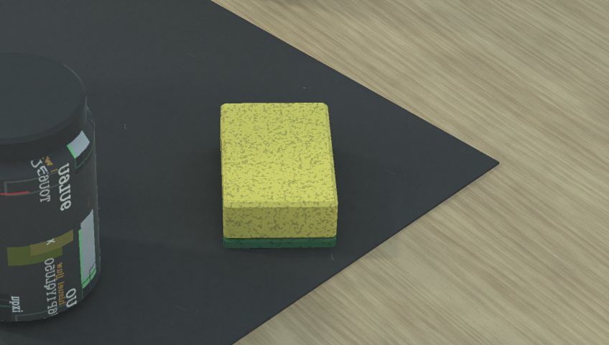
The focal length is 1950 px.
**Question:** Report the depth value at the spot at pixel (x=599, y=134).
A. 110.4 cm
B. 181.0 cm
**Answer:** A

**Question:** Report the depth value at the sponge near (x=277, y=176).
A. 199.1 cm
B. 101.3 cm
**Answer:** B

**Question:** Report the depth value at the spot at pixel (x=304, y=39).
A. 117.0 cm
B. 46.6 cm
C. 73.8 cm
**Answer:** A

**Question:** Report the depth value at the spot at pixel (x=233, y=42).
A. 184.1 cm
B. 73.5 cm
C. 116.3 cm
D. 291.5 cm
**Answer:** C

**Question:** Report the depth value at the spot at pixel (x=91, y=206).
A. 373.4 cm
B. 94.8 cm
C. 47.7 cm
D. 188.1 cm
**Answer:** B

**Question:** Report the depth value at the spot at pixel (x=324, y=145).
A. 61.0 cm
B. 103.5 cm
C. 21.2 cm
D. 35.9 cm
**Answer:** B

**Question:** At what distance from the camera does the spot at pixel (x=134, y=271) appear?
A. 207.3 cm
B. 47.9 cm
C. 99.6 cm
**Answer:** C

